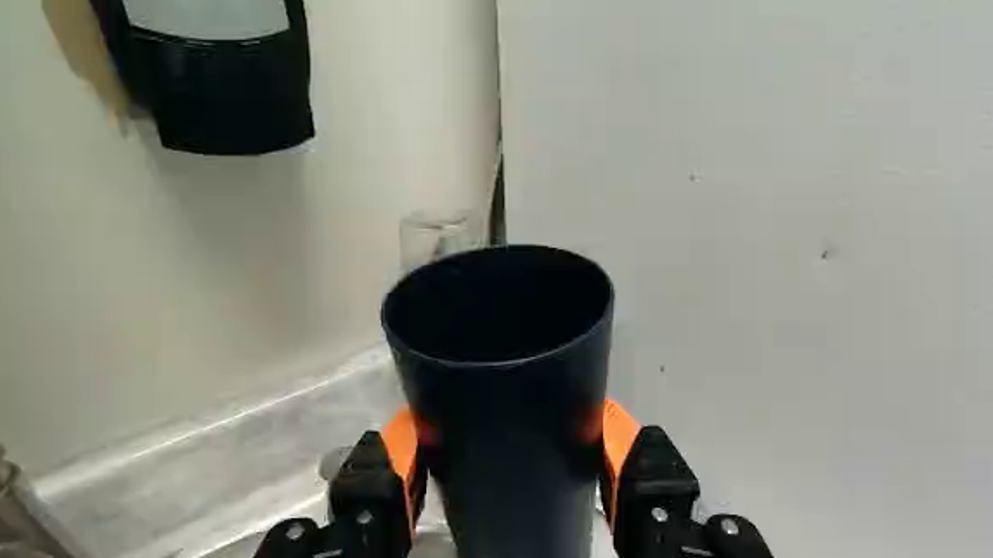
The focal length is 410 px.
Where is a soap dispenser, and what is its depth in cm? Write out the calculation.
Location: (205, 26)
Edges: (104, 39), (304, 6)
Apparent size = √((304 − 104)² + (39 − 6)²) = 203 px
Physical size ≈ 10.7 cm
Depth = focal length × physical size ÷ apparent size = 410 × 10.7 ÷ 203 = 21.6 cm
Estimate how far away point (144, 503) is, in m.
0.355
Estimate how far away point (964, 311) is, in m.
0.175
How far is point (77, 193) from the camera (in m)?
0.277
